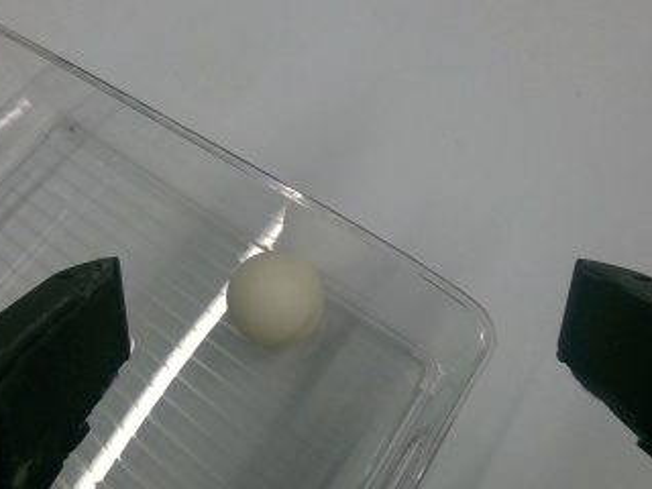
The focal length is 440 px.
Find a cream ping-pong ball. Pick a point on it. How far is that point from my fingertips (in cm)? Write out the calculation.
Where the fingertips would meet: at (343, 270), depth ≈ 11.2 cm
Cream ping-pong ball: at (276, 294), depth ≈ 17.7 cm
Ahead = object depth − fingertip depth = 17.7 − 11.2 = 6.5 cm
Right of the fingertips ≈ -2.1 cm
Down from the fingertips ≈ 1.4 cm
Distance = √(ahead² + right² + down²) = √(6.5² + (-2.1)² + 1.4²) = 7.0 cm
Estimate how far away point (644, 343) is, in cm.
7.0
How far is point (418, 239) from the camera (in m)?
0.216
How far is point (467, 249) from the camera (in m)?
0.212
